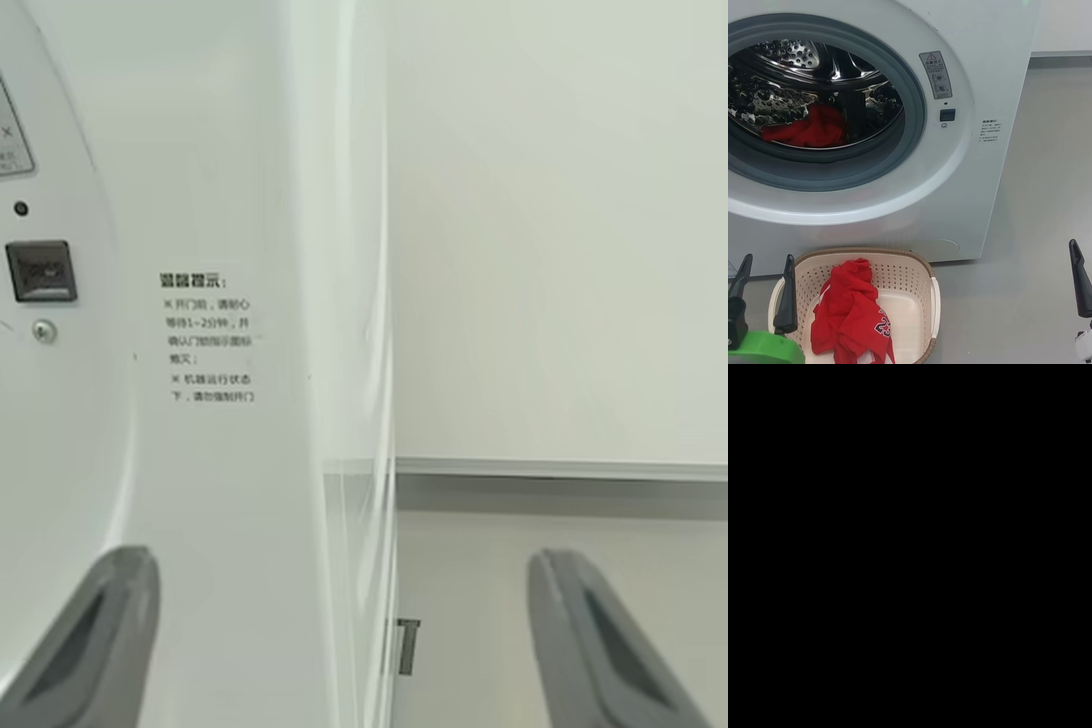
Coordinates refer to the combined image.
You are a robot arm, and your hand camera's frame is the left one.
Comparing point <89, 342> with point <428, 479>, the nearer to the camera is point <89, 342>.
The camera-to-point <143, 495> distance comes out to 341 mm.
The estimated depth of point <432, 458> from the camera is 1038 mm.
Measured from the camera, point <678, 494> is 1119 mm away.
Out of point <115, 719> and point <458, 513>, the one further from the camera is point <458, 513>.
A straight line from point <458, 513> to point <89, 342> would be 810 mm long.
